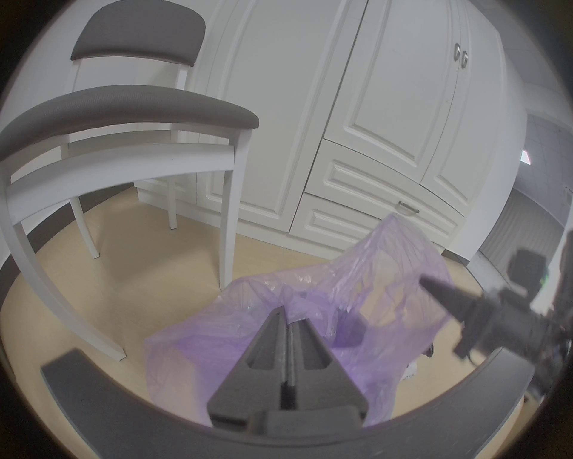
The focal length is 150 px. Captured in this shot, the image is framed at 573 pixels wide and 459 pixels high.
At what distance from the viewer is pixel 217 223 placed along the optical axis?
2.086ft

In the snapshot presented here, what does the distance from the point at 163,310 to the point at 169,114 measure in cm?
42.8

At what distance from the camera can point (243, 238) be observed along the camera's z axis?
64.2 cm

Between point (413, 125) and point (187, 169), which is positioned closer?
point (187, 169)

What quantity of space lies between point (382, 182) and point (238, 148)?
471 mm

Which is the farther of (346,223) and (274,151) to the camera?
(346,223)

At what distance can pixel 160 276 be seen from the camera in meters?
0.376

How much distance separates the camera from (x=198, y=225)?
622mm

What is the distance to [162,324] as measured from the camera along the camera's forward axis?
27.6 cm

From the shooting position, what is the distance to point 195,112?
0.401 feet

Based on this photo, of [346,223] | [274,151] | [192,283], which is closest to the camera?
[192,283]

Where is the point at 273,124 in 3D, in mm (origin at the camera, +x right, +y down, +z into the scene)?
(-37, -319, 411)

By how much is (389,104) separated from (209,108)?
20.11 inches

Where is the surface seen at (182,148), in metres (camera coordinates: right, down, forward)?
(-0.125, -0.098, 0.152)

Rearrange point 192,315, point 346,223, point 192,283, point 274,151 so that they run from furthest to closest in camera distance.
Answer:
point 346,223
point 274,151
point 192,283
point 192,315

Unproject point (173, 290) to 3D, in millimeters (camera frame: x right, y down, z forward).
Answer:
(-316, 169, 358)

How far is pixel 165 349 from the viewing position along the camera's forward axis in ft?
0.746

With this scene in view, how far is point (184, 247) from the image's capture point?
1.641 ft

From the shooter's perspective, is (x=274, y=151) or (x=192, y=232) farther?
(x=192, y=232)

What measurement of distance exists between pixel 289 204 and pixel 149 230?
571 mm

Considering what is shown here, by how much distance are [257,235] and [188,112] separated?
1.798ft

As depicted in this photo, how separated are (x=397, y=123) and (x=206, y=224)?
819 mm

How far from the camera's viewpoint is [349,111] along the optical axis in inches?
14.43
